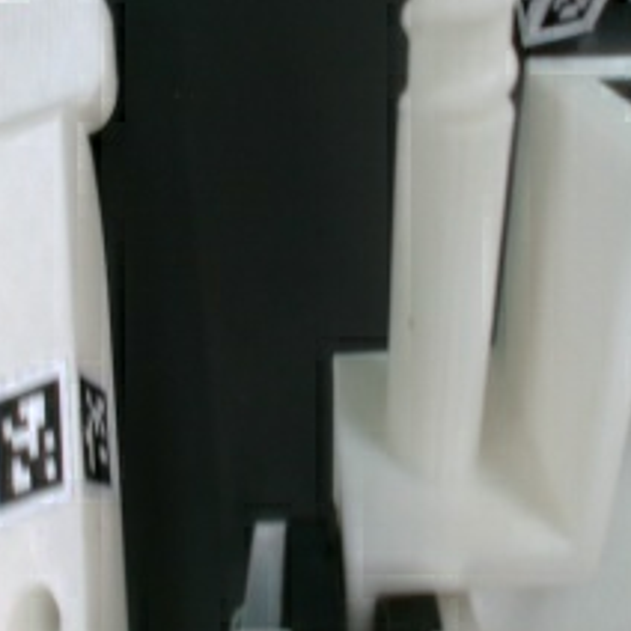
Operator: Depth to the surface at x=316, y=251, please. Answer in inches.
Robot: roughly 7.3 in
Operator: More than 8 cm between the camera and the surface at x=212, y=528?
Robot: yes
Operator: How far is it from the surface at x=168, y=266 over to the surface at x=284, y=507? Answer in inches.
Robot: roughly 2.7 in
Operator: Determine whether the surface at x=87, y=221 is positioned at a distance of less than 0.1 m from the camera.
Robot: no
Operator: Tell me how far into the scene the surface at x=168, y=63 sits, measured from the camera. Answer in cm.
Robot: roughly 19.7 cm
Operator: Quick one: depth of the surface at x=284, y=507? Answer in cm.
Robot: roughly 17.1 cm
